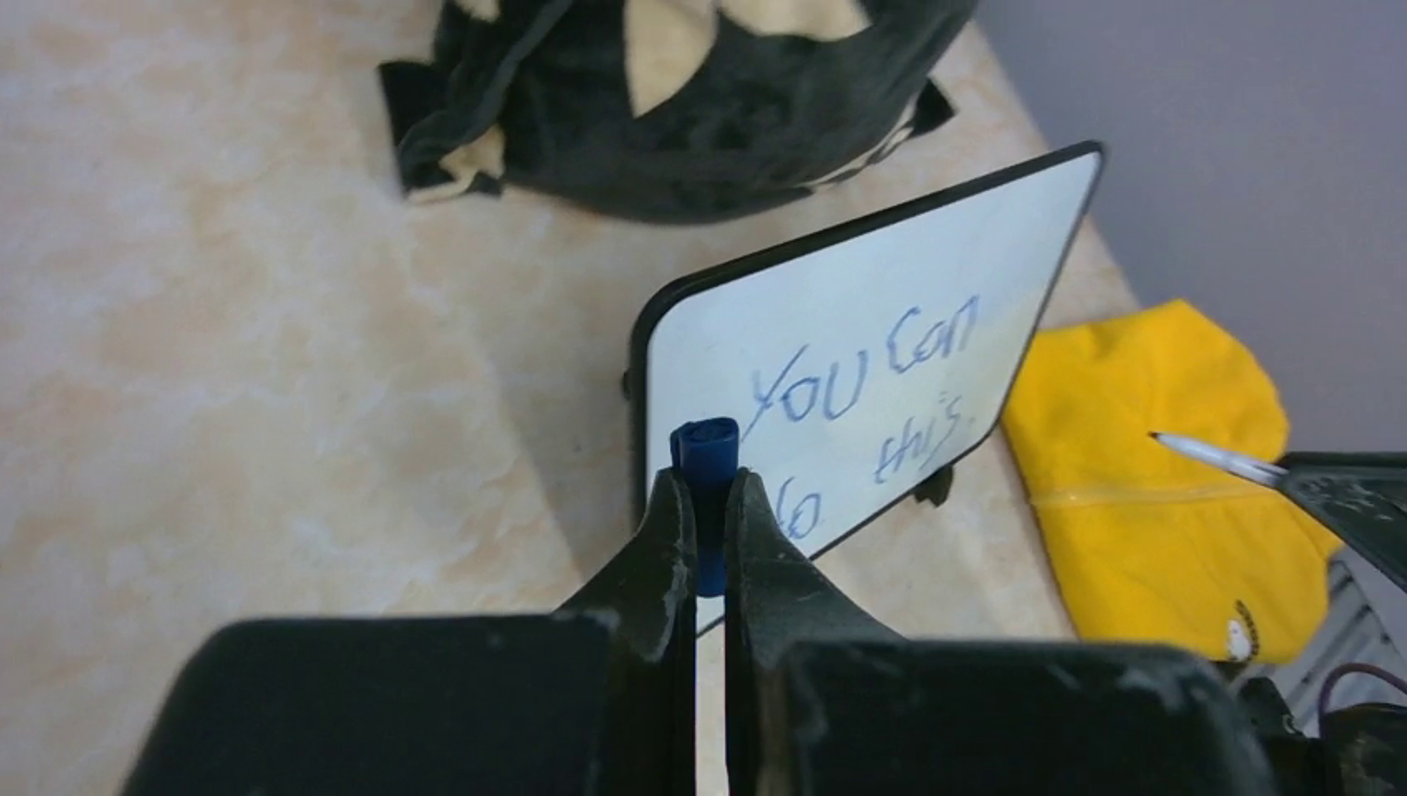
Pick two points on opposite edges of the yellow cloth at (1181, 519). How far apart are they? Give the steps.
Physical size ≈ 26.9 cm
Edge pixels: (1113, 320), (1230, 659)
Apparent size = √((1230 - 1113)² + (659 - 320)²) = 359 px
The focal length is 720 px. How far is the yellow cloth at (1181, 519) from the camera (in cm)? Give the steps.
Depth = focal length · physical size / apparent size = 720 · 26.9 / 359 = 53.9 cm
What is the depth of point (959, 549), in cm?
49.0
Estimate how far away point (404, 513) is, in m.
0.344
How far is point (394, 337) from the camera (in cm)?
37.3
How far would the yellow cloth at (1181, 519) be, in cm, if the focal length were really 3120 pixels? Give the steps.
Depth = focal length · physical size / apparent size = 3120 · 26.9 / 359 = 233.8 cm
